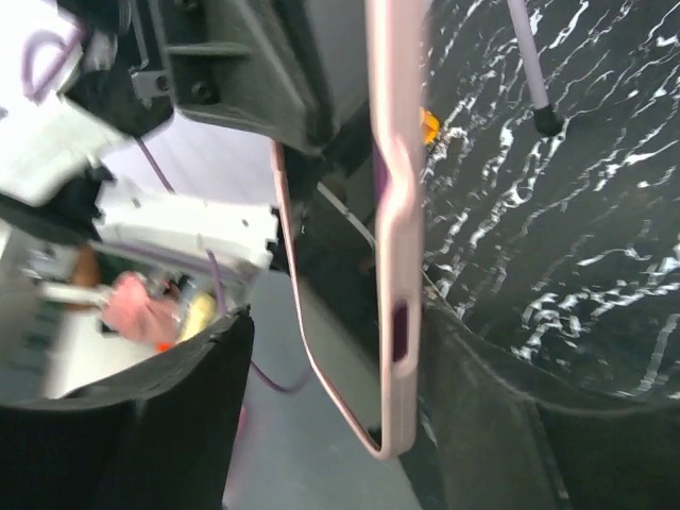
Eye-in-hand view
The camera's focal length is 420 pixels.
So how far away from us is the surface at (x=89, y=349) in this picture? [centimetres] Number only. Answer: 254.0
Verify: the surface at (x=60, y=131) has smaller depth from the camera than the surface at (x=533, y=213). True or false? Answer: True
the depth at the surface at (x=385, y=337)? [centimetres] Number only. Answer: 10.8
